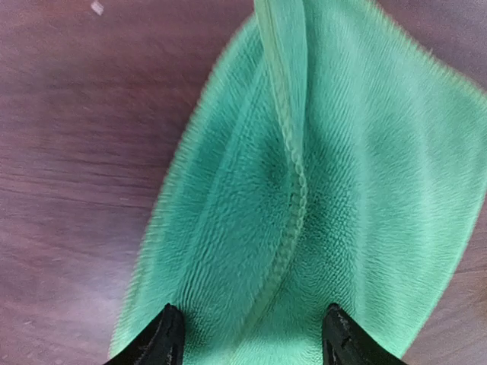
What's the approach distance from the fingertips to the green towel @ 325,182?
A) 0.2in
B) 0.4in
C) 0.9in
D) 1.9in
C) 0.9in
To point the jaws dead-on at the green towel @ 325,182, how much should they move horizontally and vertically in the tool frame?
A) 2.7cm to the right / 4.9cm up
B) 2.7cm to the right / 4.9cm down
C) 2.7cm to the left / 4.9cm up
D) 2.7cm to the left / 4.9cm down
A) 2.7cm to the right / 4.9cm up
